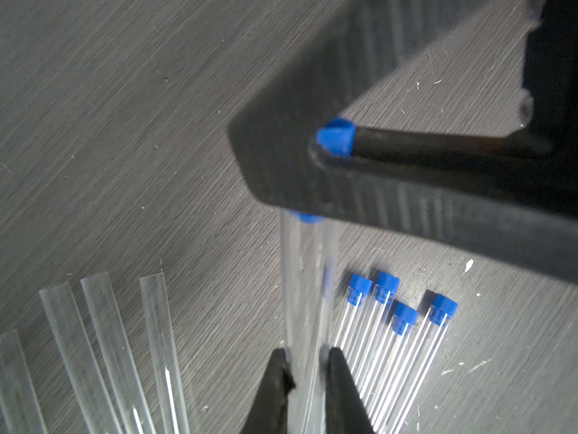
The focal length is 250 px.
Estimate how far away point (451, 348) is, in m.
0.20
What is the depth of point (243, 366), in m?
0.19
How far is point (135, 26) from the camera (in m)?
0.20
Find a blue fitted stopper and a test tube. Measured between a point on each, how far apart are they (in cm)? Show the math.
Blue fitted stopper: at (445, 306), depth ≈ 18.8 cm
Test tube: at (306, 406), depth ≈ 6.7 cm
Difference across the image ≈ 10.8 cm
Depth difference = 18.8 - 6.7 = 12.1 cm
Distance = √(difference across the image² + depth difference²) = √(10.8² + 12.1²) = 16.2 cm
